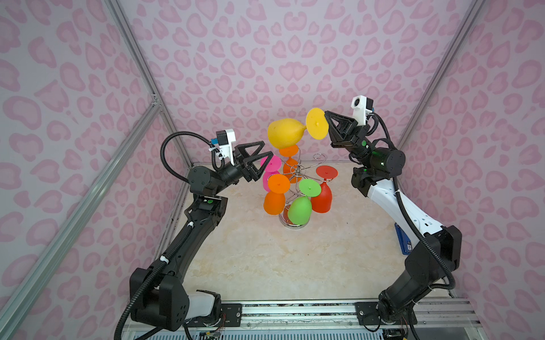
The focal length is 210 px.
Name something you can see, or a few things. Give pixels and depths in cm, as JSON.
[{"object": "chrome wire wine glass rack", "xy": [296, 172], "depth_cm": 76.0}]
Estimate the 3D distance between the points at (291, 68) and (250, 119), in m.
0.310
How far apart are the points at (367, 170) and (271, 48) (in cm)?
60.3
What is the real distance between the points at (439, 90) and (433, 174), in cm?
36.1
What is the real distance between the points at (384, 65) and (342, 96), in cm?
19.6
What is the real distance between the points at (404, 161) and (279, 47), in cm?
63.7
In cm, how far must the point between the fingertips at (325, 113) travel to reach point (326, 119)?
1.4
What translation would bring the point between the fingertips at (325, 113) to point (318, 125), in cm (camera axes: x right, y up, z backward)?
-2.0, -3.1, 0.9
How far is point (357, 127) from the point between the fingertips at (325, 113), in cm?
9.1
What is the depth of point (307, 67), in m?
0.879
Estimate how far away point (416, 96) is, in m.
0.961
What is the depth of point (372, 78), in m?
0.909
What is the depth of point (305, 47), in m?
0.821
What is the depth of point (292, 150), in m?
0.817
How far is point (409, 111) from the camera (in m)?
1.027
